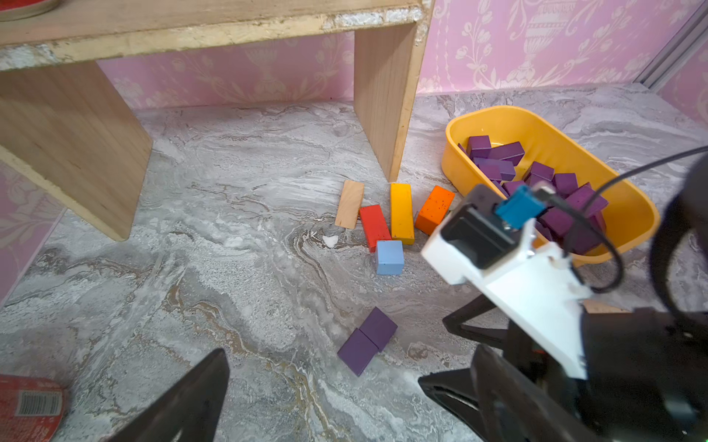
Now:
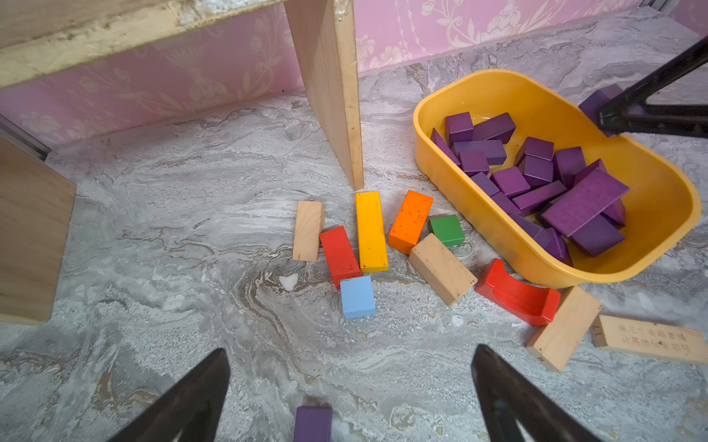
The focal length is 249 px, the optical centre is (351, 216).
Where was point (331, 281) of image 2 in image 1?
[365, 246]
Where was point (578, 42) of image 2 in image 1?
[580, 100]
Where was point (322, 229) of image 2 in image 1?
[361, 205]
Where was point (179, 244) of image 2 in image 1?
[240, 199]
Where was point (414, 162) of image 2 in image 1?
[440, 168]
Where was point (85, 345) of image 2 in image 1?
[157, 263]
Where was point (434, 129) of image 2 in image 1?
[459, 144]
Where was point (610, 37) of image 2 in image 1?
[606, 101]
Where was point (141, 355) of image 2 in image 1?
[205, 277]
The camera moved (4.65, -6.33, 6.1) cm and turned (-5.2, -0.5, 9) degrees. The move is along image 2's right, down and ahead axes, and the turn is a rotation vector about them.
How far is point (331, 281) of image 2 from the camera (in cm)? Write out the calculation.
Match in image 1: (365, 246)
Lens distortion: small
With the camera's turn undone = (365, 246) rotated by (5.2, 0.5, -9) degrees = (370, 221)
Disparity in y = 221 - 281 = -60 px
Pixels from centre = 221 - 216 = 5 px
Depth = (focal length * move down - pixels from centre * move ahead) / disparity = (249 * (-6.33) - 5 * 6.1) / (-60) = (-1576.17 - 30.5) / (-60) = -1606.67 / (-60) = 26.8 cm
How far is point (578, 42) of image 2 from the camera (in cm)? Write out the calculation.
Match in image 1: (580, 100)
Lens distortion: small, but non-square pixels can throw off triangulation
Depth by eye ~ 43.3 cm
